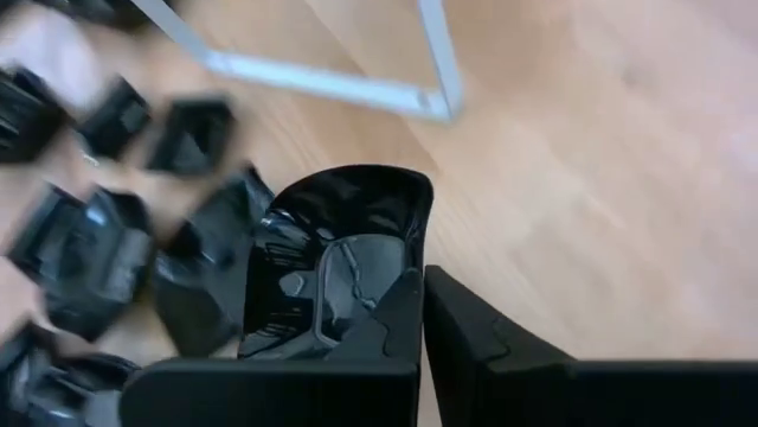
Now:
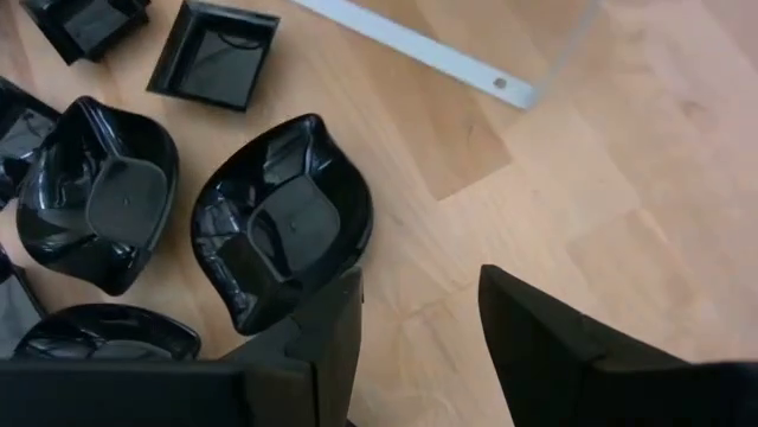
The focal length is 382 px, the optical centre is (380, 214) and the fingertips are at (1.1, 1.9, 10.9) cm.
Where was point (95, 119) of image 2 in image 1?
[106, 202]
